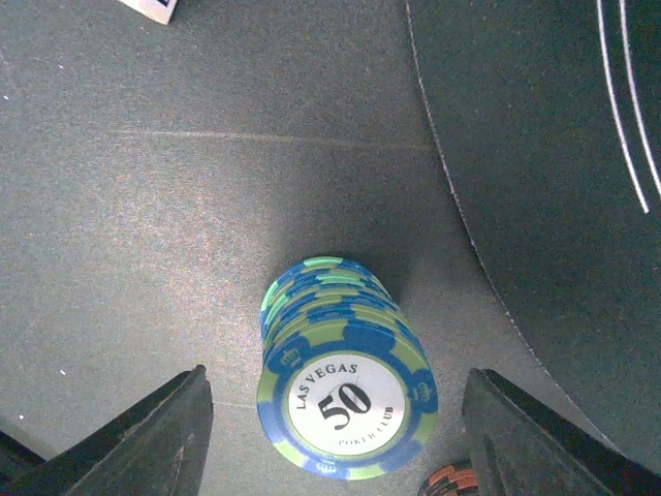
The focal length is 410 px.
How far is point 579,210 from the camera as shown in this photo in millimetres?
112

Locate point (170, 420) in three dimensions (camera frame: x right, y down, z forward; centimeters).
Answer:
(-2.8, 3.1, 7.3)

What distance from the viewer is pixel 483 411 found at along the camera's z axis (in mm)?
82

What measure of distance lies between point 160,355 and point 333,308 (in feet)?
0.245

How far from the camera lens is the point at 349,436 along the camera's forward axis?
0.088 m

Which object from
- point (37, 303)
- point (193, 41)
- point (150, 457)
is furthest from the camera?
point (37, 303)

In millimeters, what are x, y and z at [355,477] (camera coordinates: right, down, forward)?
(7, 52, 92)

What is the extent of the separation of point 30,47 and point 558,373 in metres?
0.181

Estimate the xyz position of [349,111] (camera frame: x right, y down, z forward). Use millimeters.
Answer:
(6, -38, 110)

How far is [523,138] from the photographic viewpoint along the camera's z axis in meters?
0.108

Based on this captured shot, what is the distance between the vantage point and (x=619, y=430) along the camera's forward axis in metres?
0.130

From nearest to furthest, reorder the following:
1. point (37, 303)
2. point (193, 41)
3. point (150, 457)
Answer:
point (150, 457) < point (193, 41) < point (37, 303)

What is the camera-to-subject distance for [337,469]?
0.298ft

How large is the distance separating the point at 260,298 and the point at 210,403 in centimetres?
3.8

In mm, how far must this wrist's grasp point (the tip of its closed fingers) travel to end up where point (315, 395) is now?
12

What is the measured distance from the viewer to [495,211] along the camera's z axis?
114 millimetres

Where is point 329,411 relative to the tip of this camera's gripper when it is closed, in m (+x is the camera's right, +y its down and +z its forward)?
(-0.002, 0.002, -0.009)

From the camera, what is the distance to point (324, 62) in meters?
0.107

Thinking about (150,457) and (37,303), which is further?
(37,303)

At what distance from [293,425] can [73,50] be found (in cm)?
11.4

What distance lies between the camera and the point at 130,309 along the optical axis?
0.425ft

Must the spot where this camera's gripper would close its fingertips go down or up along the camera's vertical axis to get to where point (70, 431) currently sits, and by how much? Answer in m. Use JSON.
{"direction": "down", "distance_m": 0.032}

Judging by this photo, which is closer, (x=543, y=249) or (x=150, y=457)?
(x=150, y=457)

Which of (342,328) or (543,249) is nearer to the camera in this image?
(342,328)

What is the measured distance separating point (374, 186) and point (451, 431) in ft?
0.285

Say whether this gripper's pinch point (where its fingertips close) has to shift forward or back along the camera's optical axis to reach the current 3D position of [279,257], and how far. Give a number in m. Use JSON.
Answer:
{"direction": "forward", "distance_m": 0.027}

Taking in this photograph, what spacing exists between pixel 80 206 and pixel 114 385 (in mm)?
62
